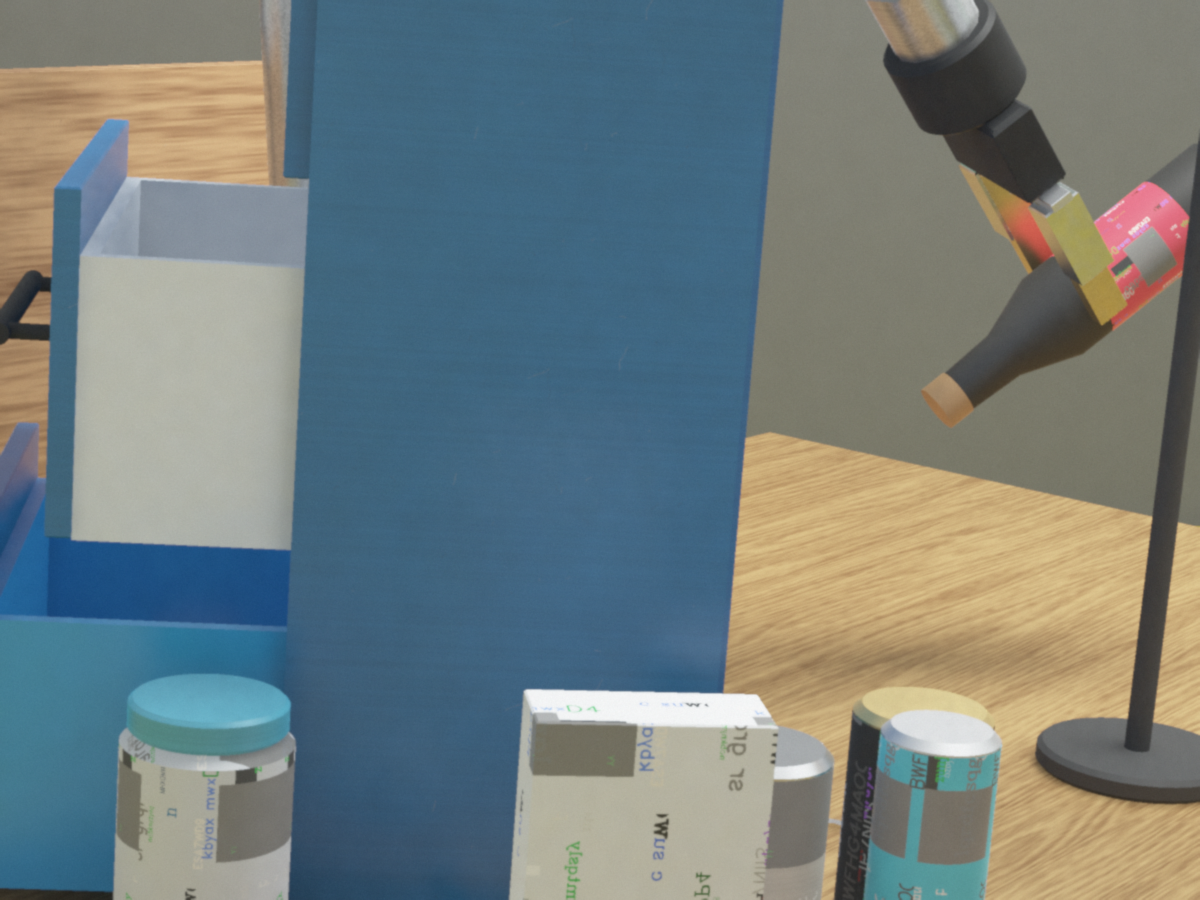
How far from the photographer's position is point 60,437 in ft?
3.94

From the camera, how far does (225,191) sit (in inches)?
56.87

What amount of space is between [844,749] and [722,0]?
0.54m

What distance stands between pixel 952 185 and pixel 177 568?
10.968 ft

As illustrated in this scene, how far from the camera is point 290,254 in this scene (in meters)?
1.46

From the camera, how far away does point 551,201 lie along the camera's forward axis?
118.7 centimetres

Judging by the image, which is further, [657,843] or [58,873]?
[58,873]

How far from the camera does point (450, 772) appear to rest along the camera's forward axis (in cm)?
124.4

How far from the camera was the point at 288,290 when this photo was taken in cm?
119.7

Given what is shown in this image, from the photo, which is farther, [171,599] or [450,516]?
[171,599]

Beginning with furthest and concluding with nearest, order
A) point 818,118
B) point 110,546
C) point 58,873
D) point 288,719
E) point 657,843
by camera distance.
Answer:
point 818,118 > point 110,546 > point 58,873 > point 288,719 > point 657,843

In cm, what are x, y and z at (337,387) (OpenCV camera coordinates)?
(-11.7, -2.8, 119.7)

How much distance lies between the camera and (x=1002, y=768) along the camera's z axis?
153.8 centimetres

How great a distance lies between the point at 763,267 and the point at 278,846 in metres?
3.56

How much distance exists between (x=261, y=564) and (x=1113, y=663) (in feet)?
1.95

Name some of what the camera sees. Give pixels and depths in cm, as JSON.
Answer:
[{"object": "jar", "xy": [204, 791], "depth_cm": 114.2}]

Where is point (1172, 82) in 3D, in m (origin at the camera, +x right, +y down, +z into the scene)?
(1.002, -0.643, 4.684)

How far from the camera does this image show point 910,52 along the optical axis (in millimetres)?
1536
